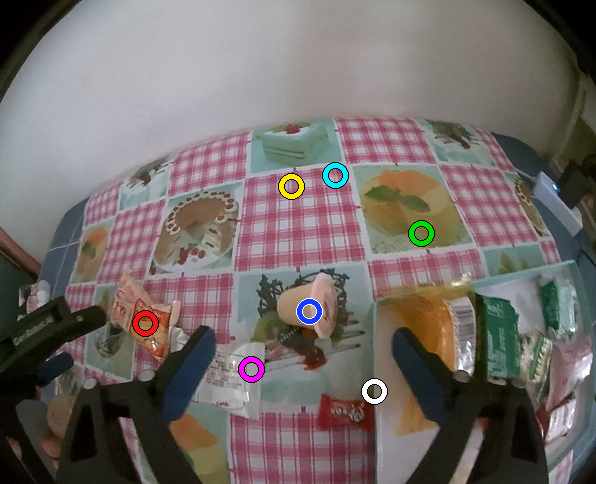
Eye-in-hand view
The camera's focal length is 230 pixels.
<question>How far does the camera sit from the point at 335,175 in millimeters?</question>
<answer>About 247 mm.</answer>
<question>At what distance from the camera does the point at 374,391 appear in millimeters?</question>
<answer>About 125 mm.</answer>
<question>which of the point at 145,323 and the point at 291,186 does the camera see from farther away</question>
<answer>The point at 291,186.</answer>
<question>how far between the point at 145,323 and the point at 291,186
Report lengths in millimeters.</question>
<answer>About 210 mm.</answer>
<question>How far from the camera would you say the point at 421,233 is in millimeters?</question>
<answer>About 204 mm.</answer>
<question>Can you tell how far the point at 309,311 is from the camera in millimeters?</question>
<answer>About 148 mm.</answer>
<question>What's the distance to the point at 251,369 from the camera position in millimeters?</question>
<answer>About 167 mm.</answer>
